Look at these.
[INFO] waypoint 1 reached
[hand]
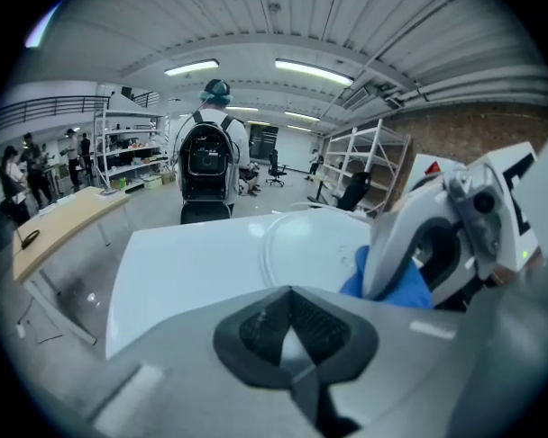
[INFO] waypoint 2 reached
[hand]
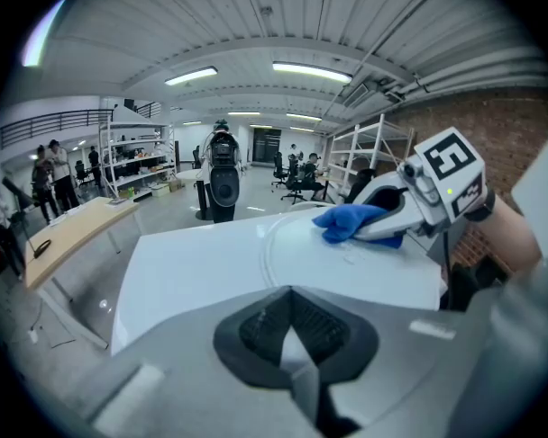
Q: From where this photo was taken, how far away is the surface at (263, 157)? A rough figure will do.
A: approx. 500 centimeters
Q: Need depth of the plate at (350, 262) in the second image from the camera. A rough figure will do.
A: approx. 15 centimeters
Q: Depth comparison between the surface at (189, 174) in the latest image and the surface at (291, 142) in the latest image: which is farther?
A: the surface at (291, 142) in the latest image
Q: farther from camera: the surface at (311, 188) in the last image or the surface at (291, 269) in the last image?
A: the surface at (311, 188) in the last image
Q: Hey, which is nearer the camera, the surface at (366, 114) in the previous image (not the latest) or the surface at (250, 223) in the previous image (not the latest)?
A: the surface at (250, 223) in the previous image (not the latest)
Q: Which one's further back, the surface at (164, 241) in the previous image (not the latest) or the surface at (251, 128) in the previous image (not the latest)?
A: the surface at (251, 128) in the previous image (not the latest)
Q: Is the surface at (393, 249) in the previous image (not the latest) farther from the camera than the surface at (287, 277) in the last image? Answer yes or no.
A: no
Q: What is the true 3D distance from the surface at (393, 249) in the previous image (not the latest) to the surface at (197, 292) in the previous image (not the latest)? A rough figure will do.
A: approx. 16 centimeters
